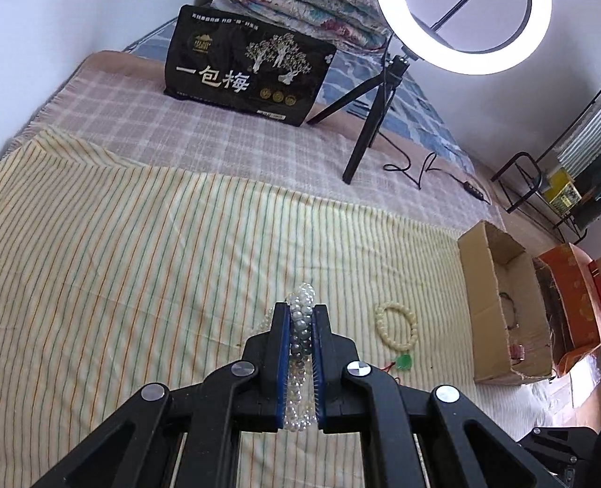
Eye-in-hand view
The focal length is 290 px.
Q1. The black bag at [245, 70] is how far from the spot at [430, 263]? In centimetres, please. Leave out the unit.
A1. 38.6

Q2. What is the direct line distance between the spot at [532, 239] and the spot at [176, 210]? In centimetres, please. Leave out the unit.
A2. 225.2

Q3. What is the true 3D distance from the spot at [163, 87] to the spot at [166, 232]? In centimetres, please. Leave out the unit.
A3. 27.7

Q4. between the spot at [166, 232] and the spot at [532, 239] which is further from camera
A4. spot at [532, 239]

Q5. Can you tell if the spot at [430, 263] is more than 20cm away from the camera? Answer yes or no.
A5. Yes

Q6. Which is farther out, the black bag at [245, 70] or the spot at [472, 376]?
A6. black bag at [245, 70]

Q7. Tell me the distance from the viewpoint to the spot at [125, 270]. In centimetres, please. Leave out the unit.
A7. 21.7

